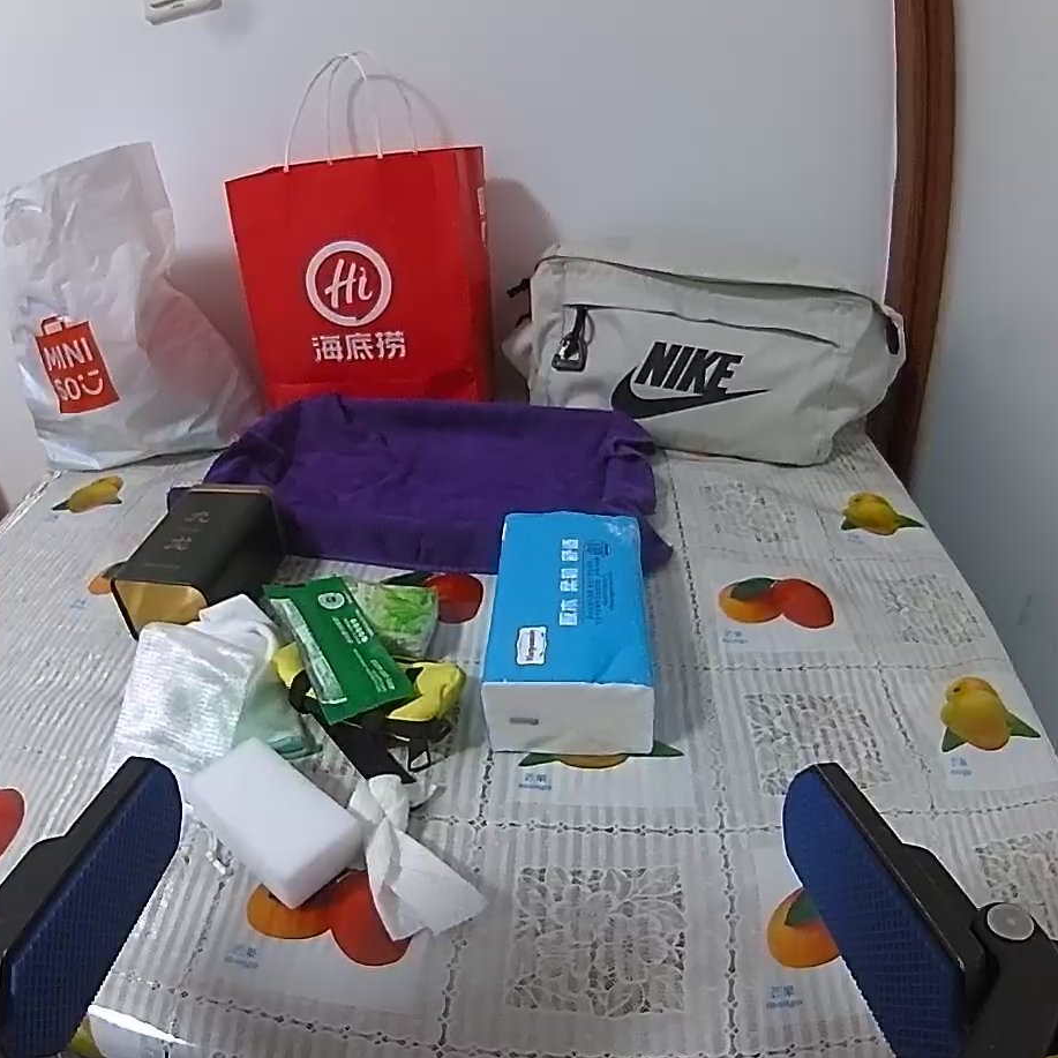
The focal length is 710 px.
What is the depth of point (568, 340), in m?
0.647
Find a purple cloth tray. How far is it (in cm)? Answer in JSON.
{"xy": [444, 466], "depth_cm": 63.8}
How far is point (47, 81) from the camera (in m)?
0.590
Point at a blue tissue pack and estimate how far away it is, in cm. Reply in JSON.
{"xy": [567, 631], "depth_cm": 37.1}
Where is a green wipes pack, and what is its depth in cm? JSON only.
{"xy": [343, 636], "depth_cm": 41.2}
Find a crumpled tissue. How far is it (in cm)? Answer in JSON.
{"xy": [412, 870], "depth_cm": 31.0}
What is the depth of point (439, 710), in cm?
36.8
